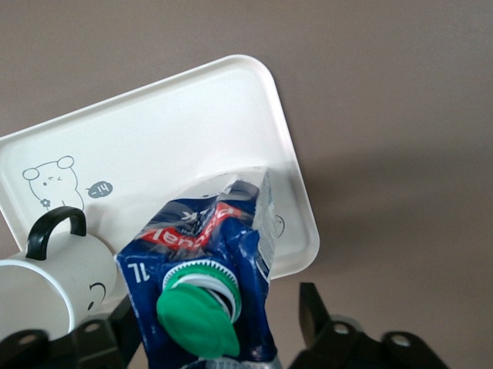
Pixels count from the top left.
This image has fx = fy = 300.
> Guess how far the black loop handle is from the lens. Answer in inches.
~9.8 inches.
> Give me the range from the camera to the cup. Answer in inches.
~9.5 inches.
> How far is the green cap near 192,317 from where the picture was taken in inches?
~4.1 inches.
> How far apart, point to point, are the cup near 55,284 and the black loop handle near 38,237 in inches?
~1.7 inches.
